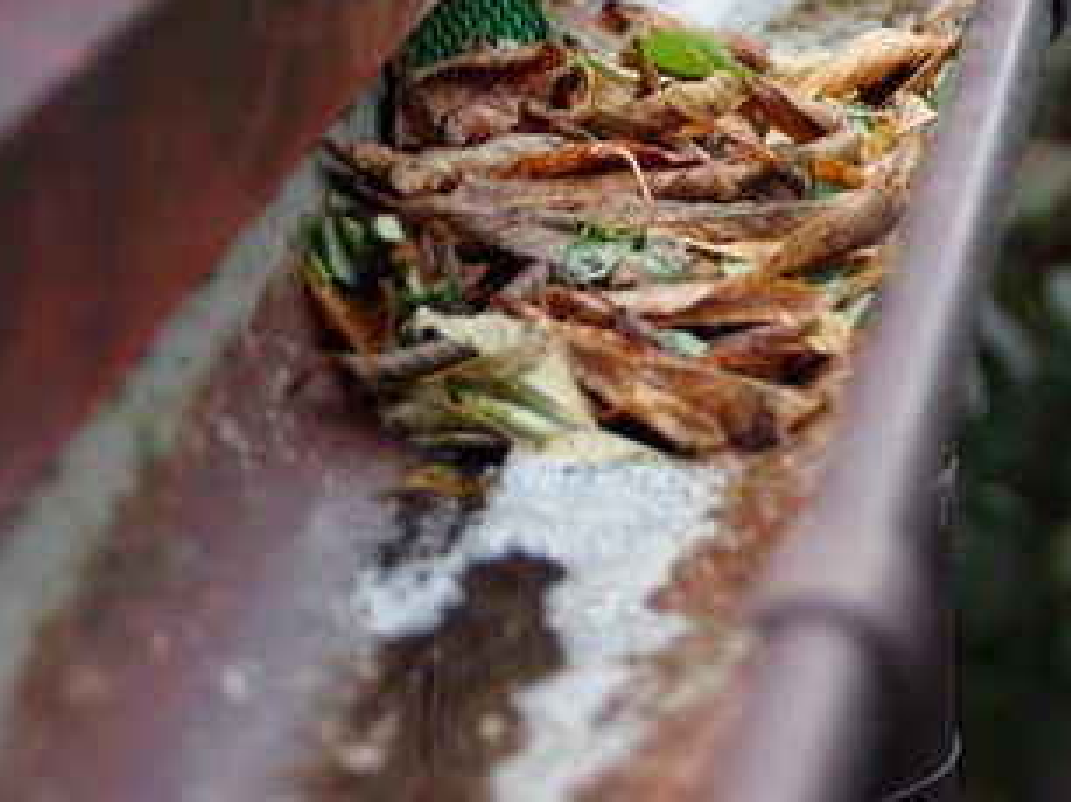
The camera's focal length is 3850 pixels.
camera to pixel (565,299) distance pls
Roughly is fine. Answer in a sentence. It's roughly 75 cm from the lens.
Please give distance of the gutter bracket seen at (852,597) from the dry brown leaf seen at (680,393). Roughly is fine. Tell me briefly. Estimated: 16 cm.
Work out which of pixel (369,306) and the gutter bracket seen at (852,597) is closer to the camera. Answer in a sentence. The gutter bracket seen at (852,597) is in front.
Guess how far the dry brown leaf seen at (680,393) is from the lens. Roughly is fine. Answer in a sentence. Its depth is about 72 cm.
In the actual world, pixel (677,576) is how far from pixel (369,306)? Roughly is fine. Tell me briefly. Best guess: 10 cm.
